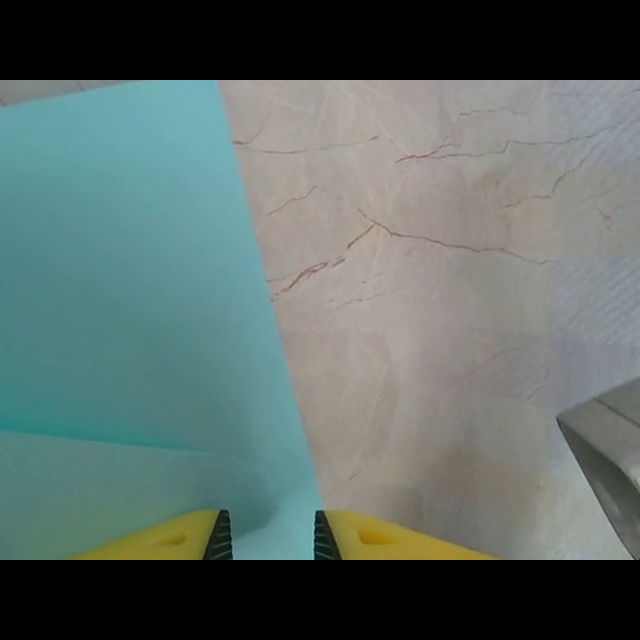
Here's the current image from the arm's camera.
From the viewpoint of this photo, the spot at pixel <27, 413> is 2.7 inches away.
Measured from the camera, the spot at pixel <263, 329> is 3.8 inches away.
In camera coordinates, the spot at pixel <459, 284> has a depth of 5.7 inches.
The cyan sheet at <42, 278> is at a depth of 2.7 inches.
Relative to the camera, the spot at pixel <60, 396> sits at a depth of 2.8 inches.
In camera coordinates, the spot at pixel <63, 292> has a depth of 2.7 inches.
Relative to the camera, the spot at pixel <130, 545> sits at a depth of 2.8 inches.
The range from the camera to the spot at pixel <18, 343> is 2.6 inches.
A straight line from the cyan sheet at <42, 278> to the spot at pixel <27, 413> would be 0.7 inches long.
